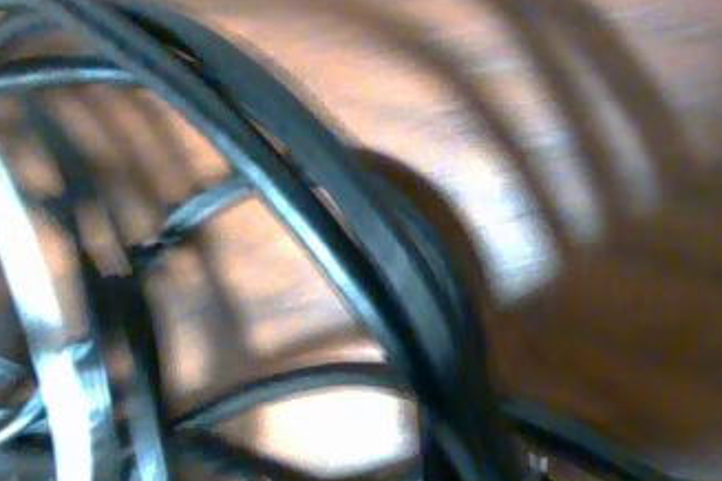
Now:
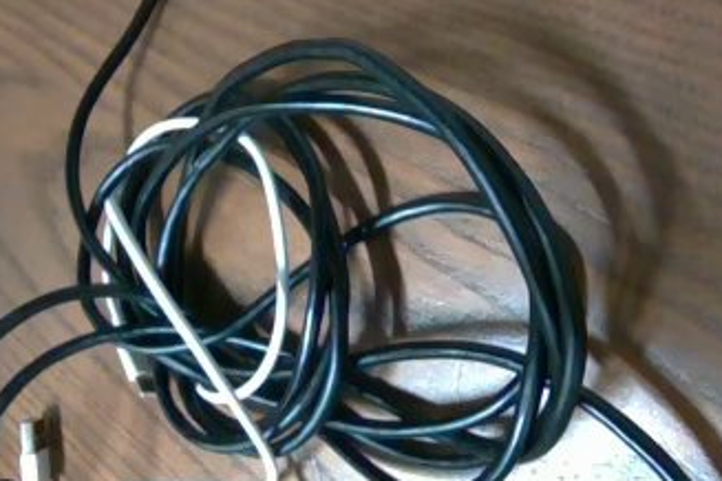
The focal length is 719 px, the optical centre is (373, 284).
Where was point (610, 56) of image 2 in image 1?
out of view
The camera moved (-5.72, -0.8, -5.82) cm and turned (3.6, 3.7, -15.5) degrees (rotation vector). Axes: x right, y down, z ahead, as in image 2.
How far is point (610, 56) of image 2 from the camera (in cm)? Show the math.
In image 1: out of view, so can't triangulate
Depth by eye ~ 16.2 cm
